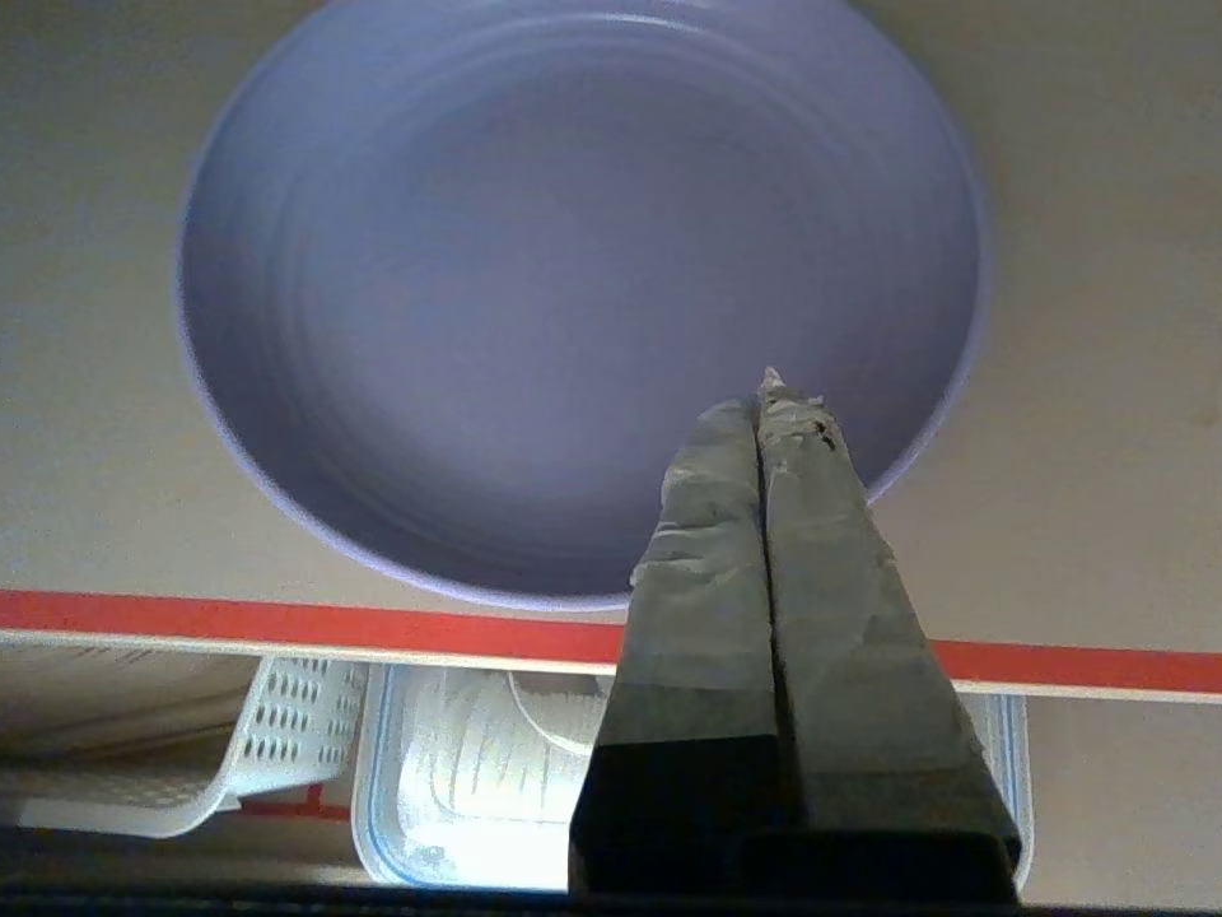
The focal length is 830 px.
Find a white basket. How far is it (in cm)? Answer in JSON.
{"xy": [199, 767], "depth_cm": 41.2}
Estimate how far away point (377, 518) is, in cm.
18.7
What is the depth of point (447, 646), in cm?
19.5
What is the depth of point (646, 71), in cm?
25.9
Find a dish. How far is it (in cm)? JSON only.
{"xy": [578, 293], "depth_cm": 23.0}
